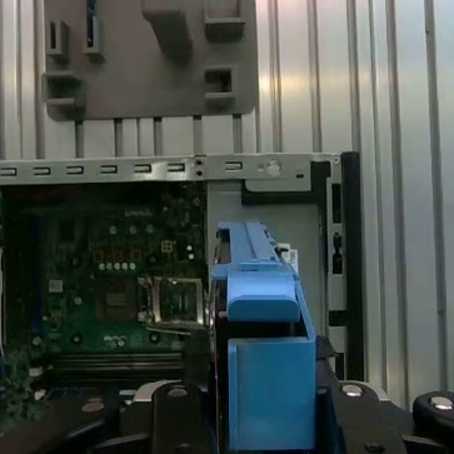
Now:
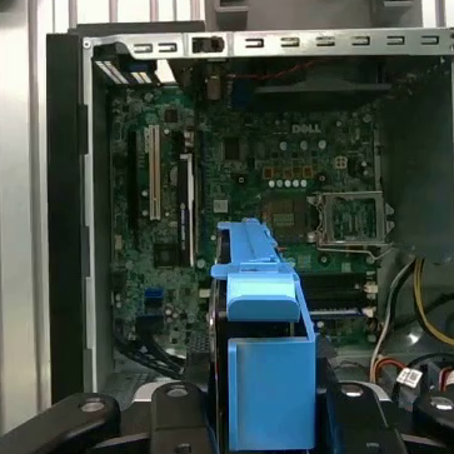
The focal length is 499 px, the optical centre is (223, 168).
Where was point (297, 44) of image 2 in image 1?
[48, 173]
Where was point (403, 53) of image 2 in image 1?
[151, 179]
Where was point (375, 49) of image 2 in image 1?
[123, 176]
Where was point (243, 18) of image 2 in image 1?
[74, 109]
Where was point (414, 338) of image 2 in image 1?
hidden
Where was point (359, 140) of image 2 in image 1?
[189, 223]
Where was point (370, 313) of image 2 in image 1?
hidden
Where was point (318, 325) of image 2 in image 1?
hidden
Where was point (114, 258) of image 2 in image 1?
out of view
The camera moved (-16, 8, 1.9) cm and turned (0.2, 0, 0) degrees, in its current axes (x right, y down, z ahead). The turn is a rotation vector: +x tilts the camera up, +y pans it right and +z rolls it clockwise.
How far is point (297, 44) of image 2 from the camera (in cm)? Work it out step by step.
In image 1: (48, 173)
Lens distortion: small
Corrected for the turn = (48, 173) rotated by (-0.2, 0, 0) degrees = (48, 175)
Disparity in x = 48 − 297 = -249 px
Pixels from centre = 48 − 223 = -175 px
Depth = (focal length × move right − pixels from centre × move ahead) ÷ disparity = (499 × (-16) − (-175) × 1.9) ÷ (-249) = (-7984 − (-332.5)) ÷ (-249) = -7651.5 ÷ (-249) = 30.7 cm
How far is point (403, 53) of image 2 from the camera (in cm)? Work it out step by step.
In image 1: (151, 179)
Lens distortion: small
Corrected for the turn = (151, 179) rotated by (-0.2, 0, 0) degrees = (151, 181)
Disparity in x = 151 − 403 = -252 px
Pixels from centre = 151 − 223 = -72 px
Depth = (focal length × move right − pixels from centre × move ahead) ÷ disparity = (499 × (-16) − (-72) × 1.9) ÷ (-252) = (-7984 − (-136.8)) ÷ (-252) = -7847.2 ÷ (-252) = 31.1 cm
